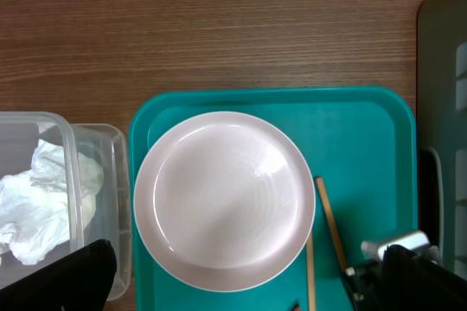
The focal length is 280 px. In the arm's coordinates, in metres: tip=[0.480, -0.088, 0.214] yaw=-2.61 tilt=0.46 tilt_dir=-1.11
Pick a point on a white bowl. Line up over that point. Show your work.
White bowl: pixel (225, 190)
Where the gripper would land: (242, 187)
Offset right in the image ≈ -0.019 m
Offset up in the image ≈ -0.004 m
Image right, in the arm's axes = (cos(yaw), sin(yaw)) = (cos(-2.61), sin(-2.61)) = (-0.862, -0.507)
Image up, in the arm's axes = (-sin(yaw), cos(yaw)) = (0.507, -0.862)
Move = offset right * image right + offset up * image up = -0.019 * (-0.862, -0.507) + (-0.004) * (0.507, -0.862) = (0.014, 0.013) m
New position = tip + move = (0.480, -0.088) + (0.014, 0.013) = (0.494, -0.075) m
Length of the move = sqrt(0.014^2 + 0.013^2) = 0.019 m
Lined up already (within 0.02 m)? 0.019 < 0.02, so yes
